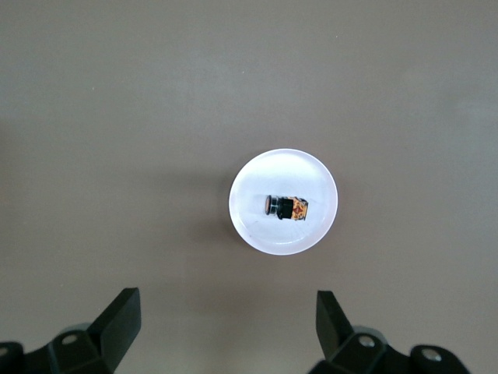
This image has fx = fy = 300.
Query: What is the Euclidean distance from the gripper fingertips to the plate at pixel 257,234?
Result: It's 37.2 centimeters.
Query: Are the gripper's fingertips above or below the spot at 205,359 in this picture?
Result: The gripper's fingertips appear above the spot at 205,359 in the picture.
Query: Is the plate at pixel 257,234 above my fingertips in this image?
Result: Yes.
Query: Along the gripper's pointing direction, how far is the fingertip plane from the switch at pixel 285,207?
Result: Roughly 33.4 centimeters ahead of the tips.
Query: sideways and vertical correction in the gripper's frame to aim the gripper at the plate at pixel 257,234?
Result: Move 2.5 centimeters right and 6.5 centimeters down.
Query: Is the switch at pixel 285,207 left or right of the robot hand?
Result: Going by the photo, right.
